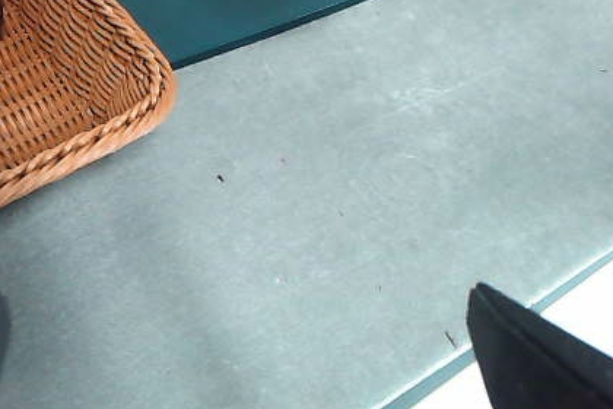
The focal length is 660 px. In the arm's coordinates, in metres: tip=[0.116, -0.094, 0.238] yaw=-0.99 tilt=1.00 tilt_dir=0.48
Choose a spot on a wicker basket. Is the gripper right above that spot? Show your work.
Wicker basket: at (10, 117)
Where the gripper would land: below the picture
Error right in the picture ≈ -0.105 m
Error up in the picture ≈ 0.194 m
Picture right, in the arm's axes = (cos(yaw), sin(yaw)) = (cos(-0.99), sin(-0.99)) = (0.549, -0.836)
Picture up, in the arm's axes = (-sin(yaw), cos(yaw)) = (0.836, 0.549)
Move = error right × picture right + error up × picture up = -0.105 × (0.549, -0.836) + 0.194 × (0.836, 0.549) = (0.105, 0.194) m
New position = tip + move = (0.116, -0.094) + (0.105, 0.194) = (0.221, 0.100) m
Length of the move = √(0.105² + 0.194²) = 0.221 m
Lined up (within 0.02 m)? 0.221 ≥ 0.02, so no
